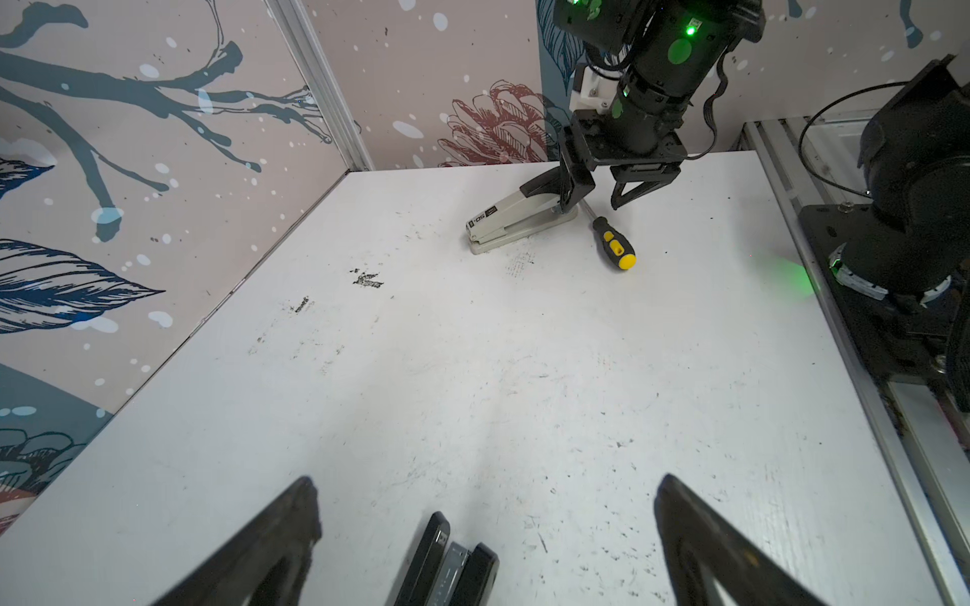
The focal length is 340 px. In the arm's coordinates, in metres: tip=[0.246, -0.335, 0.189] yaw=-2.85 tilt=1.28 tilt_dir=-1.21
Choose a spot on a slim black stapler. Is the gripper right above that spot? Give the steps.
Slim black stapler: at (446, 567)
Going straight down, the gripper lands at: (544, 595)
Gap right in the picture ≈ -0.059 m
Gap up in the picture ≈ 0.013 m
Picture right, in the arm's axes = (cos(yaw), sin(yaw)) = (cos(-2.85), sin(-2.85)) = (-0.958, -0.287)
Picture up, in the arm's axes = (-sin(yaw), cos(yaw)) = (0.287, -0.958)
Move = gap right × picture right + gap up × picture up = -0.059 × (-0.958, -0.287) + 0.013 × (0.287, -0.958) = (0.060, 0.004) m
Target = tip + move = (0.246, -0.335) + (0.060, 0.004) = (0.306, -0.331) m
Distance to move = √(0.060² + 0.004²) = 0.060 m
Lined up (within 0.02 m)? 0.060 ≥ 0.02, so no
